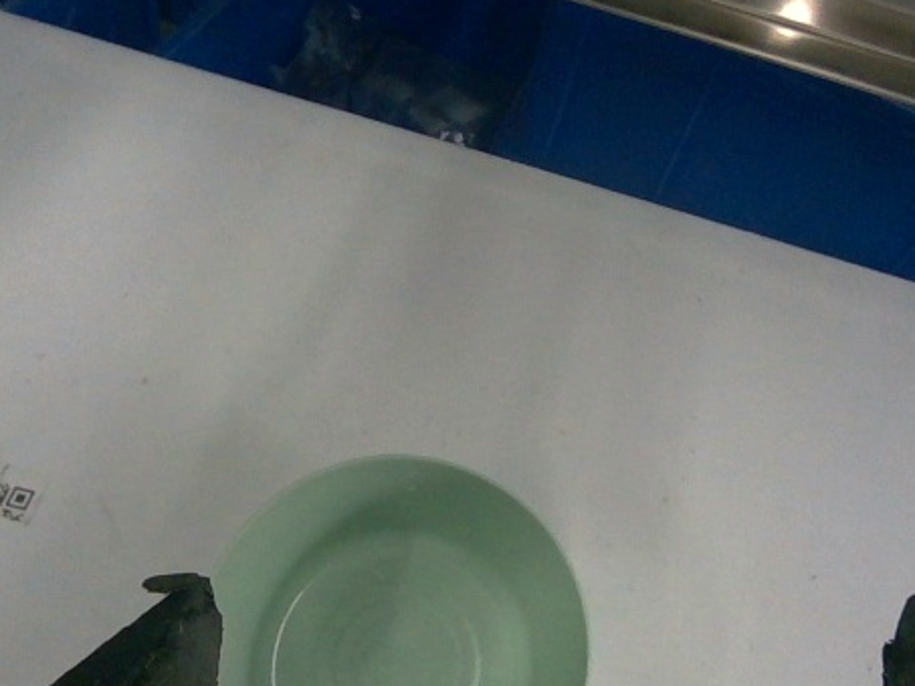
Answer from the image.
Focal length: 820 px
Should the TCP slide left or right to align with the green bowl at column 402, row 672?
Left.
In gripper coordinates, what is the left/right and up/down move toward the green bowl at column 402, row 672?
Left by 38 millimeters, then down by 143 millimeters.
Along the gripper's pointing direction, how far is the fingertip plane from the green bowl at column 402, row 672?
122 millimeters.
